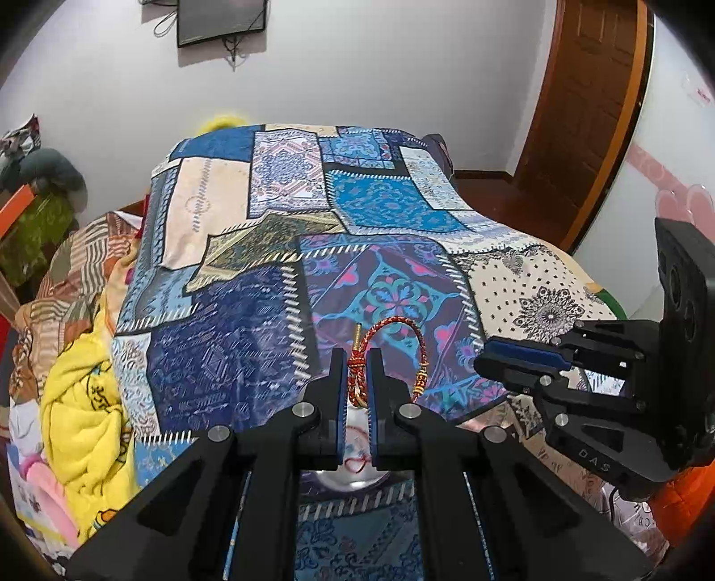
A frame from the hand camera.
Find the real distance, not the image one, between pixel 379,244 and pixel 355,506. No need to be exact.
roughly 304 mm

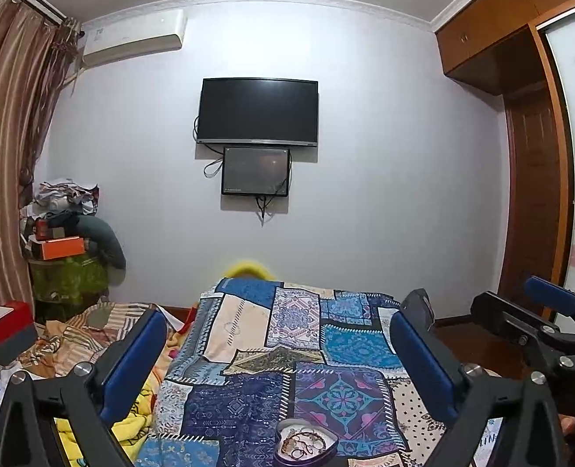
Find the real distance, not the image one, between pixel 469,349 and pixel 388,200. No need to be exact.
roughly 1281 mm

